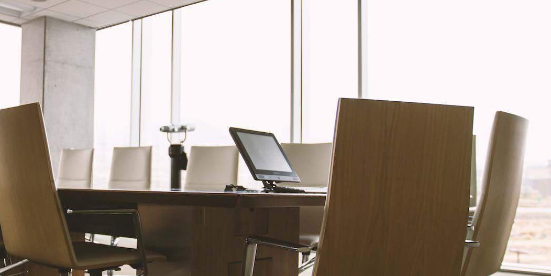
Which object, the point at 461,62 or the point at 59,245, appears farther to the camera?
the point at 461,62

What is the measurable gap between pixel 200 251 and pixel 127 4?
637cm

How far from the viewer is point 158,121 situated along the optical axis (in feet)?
28.9

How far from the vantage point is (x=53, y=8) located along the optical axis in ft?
26.7

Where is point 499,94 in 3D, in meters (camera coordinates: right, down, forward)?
(2.22, -0.45, 6.56)

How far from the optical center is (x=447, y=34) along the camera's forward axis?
22.5ft

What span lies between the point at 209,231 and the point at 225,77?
588 centimetres

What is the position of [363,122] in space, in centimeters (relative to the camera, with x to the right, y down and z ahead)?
(22, -4, 162)

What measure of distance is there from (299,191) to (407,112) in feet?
3.81

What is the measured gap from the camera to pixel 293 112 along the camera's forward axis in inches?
290

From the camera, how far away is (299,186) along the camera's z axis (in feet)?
13.4

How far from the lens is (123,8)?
27.3 ft

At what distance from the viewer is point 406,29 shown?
6.93 metres

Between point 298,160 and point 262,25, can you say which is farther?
point 262,25

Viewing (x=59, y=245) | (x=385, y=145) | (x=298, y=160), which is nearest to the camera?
(x=385, y=145)

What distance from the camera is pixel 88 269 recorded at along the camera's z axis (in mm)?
2055

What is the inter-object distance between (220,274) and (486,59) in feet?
16.3

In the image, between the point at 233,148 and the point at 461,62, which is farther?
the point at 461,62

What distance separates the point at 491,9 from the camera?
22.0 feet

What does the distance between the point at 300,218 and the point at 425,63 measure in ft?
12.4

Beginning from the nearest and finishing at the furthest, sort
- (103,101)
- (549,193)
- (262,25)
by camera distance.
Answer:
(549,193) → (262,25) → (103,101)

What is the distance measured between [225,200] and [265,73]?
19.3 ft

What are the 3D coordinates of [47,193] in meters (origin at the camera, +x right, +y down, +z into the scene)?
(-0.83, 0.20, 2.01)
